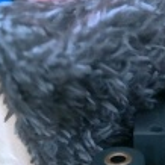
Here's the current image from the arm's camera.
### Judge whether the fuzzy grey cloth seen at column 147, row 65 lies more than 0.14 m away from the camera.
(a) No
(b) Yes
(a)

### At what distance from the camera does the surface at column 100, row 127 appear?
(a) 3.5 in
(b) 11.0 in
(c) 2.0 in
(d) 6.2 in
(a)

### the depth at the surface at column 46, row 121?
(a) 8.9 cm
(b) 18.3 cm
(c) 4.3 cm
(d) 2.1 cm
(a)

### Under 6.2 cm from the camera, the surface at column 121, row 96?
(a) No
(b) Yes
(a)

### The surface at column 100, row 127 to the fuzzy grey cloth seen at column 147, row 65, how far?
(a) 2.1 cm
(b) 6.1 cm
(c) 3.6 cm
(a)

